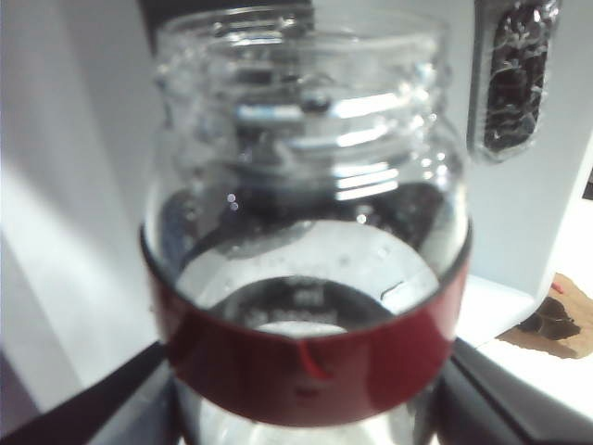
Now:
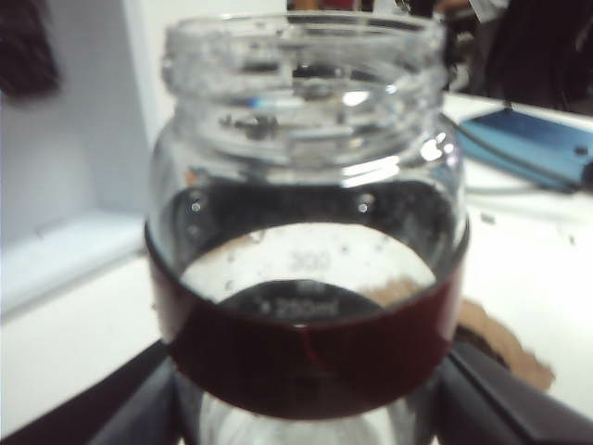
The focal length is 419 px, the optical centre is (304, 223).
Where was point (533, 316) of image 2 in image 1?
out of view
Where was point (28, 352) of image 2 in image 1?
out of view
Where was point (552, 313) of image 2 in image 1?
out of view
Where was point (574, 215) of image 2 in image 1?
out of view
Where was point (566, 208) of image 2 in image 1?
out of view
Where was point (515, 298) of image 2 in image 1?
out of view
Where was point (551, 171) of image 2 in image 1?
out of view
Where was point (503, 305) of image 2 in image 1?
out of view
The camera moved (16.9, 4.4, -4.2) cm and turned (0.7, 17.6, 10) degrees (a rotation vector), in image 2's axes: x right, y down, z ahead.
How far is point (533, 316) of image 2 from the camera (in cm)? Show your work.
Match in image 1: out of view, so can't triangulate
Depth by eye: about 27.9 cm
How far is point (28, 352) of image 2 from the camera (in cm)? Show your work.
Match in image 1: out of view, so can't triangulate
Depth by eye: about 25.8 cm
